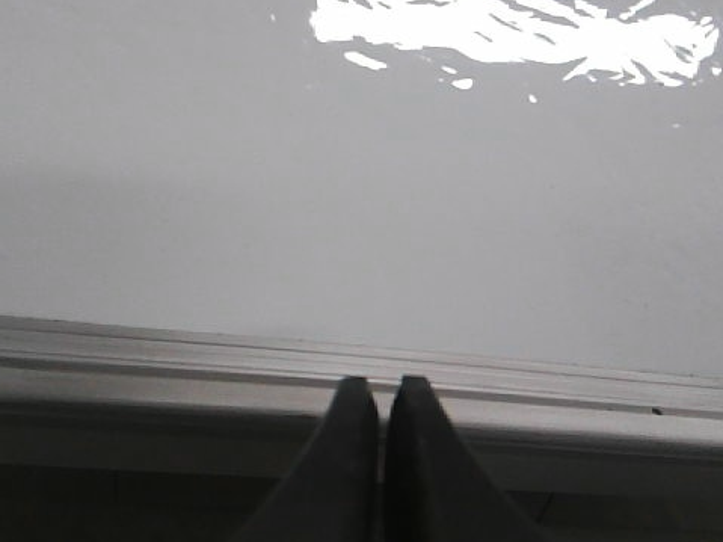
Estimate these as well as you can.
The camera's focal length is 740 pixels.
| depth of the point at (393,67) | 196 mm. |
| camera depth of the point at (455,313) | 192 mm. |
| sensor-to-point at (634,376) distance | 197 mm. |
